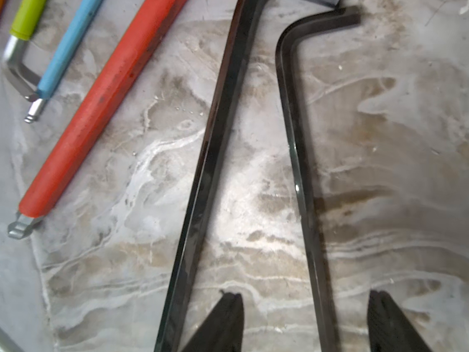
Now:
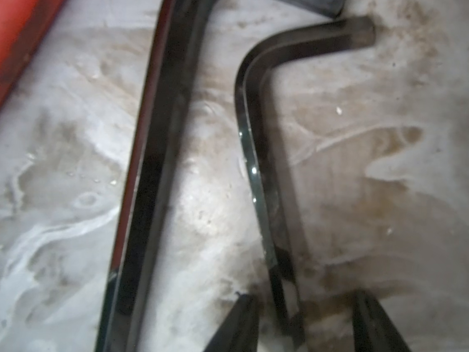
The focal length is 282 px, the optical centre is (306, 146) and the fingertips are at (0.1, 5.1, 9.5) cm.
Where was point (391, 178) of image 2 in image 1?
[374, 112]
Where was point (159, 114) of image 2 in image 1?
[231, 70]
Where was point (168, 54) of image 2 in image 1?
[238, 33]
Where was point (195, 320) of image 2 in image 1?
[245, 208]
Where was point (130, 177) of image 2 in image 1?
[212, 109]
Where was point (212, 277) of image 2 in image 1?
[257, 178]
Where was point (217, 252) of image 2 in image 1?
[261, 161]
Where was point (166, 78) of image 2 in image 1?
[237, 47]
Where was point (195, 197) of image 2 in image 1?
[249, 123]
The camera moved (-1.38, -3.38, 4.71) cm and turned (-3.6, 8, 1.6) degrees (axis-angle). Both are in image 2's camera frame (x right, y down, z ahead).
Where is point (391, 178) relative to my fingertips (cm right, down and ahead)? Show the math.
Match in image 1: (374, 112)
Lens distortion: small
Corrected for the turn = (374, 112) rotated by (3.6, -8, -1.6) degrees = (333, 94)
Disparity in y = 94 - 178 = -84 px
Pixels from centre = 94 - 146 = -52 px
Depth = (focal length * move down - pixels from centre * move ahead) / disparity = (282 * (-3.38) - (-52) * 4.71) / (-84) = (-953.16 - (-244.92)) / (-84) = -708.24 / (-84) = 8.4 cm
Right of the camera = (x - centre x) * depth / focal length = (391 - 306) * 8.4 / 282 = 2.5 cm
Down from the camera = (y - centre y) * depth / focal length = (178 - 146) * 8.4 / 282 = 1.0 cm
From the fingertips = (right, down, depth) - fingertips = (2.5, 1.0, 8.4) - (0.1, 5.1, 9.5) = (2.4, -4.1, -1.1) cm
Between the fingers? no
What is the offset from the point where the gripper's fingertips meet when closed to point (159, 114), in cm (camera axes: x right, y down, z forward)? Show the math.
Match in image 1: (231, 70)
Lens distortion: small, but non-square pixels can throw off triangulation
Depth ≈ 8.0 cm
Right of the camera = (x - centre x) * depth / focal length = (159 - 306) * 8.0 / 282 = -4.2 cm
Down from the camera = (y - centre y) * depth / focal length = (114 - 146) * 8.0 / 282 = -0.9 cm
From the fingertips = (right, down, depth) - fingertips = (-4.2, -0.9, 8.0) - (0.1, 5.1, 9.5) = (-4.3, -6.0, -1.5) cm
Between the fingers? no
